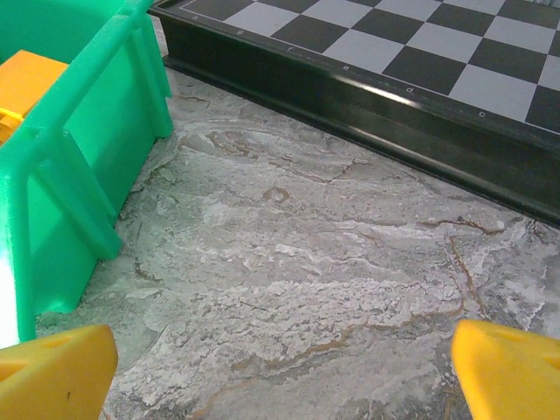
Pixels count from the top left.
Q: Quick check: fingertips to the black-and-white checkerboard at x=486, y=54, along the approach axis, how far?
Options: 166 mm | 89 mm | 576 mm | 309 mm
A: 166 mm
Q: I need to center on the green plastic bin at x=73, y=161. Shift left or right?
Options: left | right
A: left
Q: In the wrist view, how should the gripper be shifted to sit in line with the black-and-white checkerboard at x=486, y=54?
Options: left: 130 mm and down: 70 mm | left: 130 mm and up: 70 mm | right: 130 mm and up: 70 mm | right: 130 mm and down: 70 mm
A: right: 130 mm and up: 70 mm
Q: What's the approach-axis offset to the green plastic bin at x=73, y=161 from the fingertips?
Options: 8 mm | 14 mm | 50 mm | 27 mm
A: 50 mm
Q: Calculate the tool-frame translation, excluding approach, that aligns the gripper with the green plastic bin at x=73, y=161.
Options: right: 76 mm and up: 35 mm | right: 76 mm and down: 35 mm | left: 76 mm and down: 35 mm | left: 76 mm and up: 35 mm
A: left: 76 mm and up: 35 mm
